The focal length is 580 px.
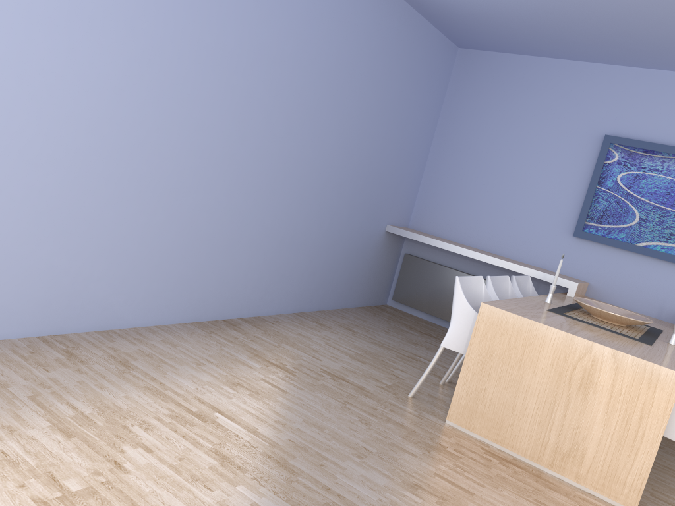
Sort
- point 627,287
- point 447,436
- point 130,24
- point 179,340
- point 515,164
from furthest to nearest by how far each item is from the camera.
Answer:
point 515,164 → point 627,287 → point 179,340 → point 447,436 → point 130,24

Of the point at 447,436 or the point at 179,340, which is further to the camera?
the point at 179,340

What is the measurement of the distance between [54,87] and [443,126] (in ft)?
13.1

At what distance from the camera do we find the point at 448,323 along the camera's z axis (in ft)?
19.0

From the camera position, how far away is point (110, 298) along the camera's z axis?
3297 mm

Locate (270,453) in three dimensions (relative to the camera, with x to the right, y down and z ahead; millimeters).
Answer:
(-280, 839, 2445)

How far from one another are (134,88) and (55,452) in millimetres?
1842

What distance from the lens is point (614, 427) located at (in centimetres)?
283

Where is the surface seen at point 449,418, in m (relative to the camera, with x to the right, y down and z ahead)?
(0.63, 0.93, 3.29)

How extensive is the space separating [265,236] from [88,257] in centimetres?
140

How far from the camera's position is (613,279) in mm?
4984

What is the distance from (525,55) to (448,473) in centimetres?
416

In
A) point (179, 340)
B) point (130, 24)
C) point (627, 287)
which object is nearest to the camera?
point (130, 24)

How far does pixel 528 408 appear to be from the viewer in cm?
305

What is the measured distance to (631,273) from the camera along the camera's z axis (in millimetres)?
4910

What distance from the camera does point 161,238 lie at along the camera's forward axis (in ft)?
11.4

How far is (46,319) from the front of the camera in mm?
3013

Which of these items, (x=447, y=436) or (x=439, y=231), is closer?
(x=447, y=436)

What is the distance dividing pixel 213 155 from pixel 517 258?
3.12 metres

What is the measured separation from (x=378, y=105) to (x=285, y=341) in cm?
220

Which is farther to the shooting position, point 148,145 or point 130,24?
point 148,145

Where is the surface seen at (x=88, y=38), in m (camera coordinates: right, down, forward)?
(-1.18, -1.02, 2.77)

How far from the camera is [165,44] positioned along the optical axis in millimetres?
3113
